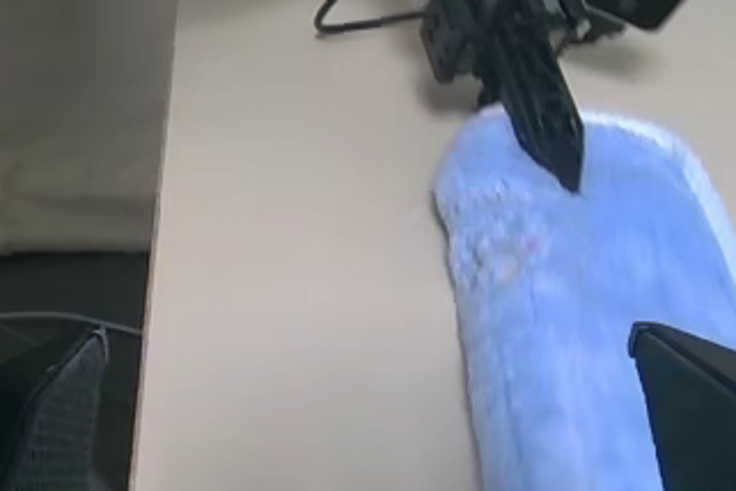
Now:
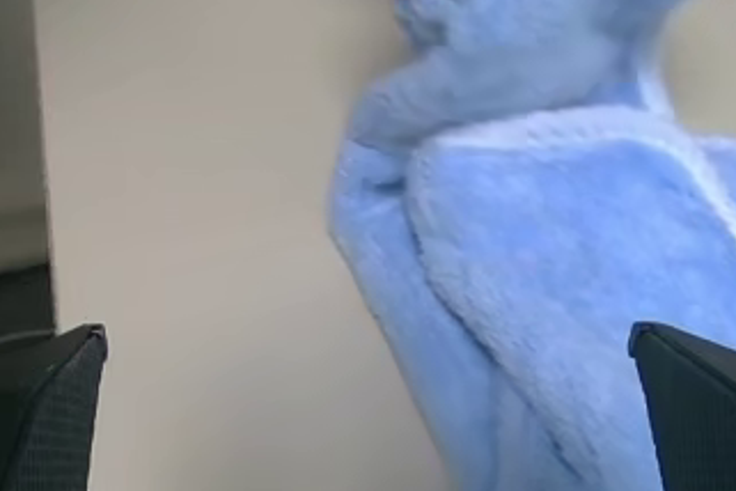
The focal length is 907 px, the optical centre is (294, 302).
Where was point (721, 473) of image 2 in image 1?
on the gripper
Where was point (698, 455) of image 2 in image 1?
on the gripper
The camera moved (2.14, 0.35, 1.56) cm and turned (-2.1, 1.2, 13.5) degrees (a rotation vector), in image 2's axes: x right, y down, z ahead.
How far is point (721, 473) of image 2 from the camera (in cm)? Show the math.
Match in image 1: it moves with the camera, so can't triangulate
Estimated depth ≈ 10.1 cm
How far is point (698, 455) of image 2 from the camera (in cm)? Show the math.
Match in image 1: it moves with the camera, so can't triangulate
Estimated depth ≈ 10.7 cm
